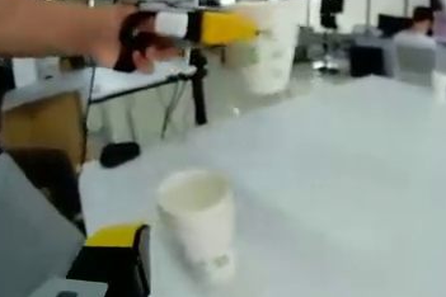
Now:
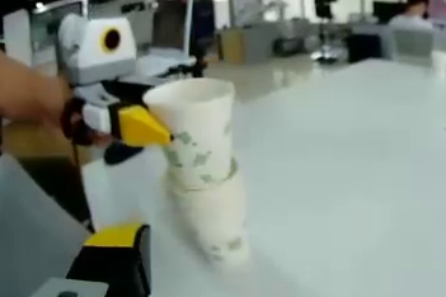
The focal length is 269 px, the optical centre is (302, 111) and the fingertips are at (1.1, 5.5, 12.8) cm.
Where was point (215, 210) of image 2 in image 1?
[204, 228]
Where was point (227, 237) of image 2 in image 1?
[214, 253]
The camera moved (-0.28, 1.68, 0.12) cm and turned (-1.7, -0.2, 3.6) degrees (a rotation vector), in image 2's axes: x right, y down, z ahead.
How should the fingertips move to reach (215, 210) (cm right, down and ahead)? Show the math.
Same point in image 1: (204, 228)
Lens distortion: too large to triangulate
Depth by eye ≈ 20.8 cm
Right of the camera ≈ -7.3 cm
Down from the camera ≈ 8.3 cm
From the fingertips = (right, down, depth) − fingertips = (-7.3, 8.3, 20.8) − (1.1, 5.5, 12.8) = (-8.4, 2.8, 8.0) cm
Would closing now pinch that exact spot? no
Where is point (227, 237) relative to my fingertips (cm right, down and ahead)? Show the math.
Same point in image 1: (214, 253)
Lens distortion: too large to triangulate
Depth by eye ≈ 22.5 cm
Right of the camera ≈ -7.0 cm
Down from the camera ≈ 11.8 cm
From the fingertips = (right, down, depth) − fingertips = (-7.0, 11.8, 22.5) − (1.1, 5.5, 12.8) = (-8.1, 6.3, 9.7) cm
Would closing now pinch that exact spot? no
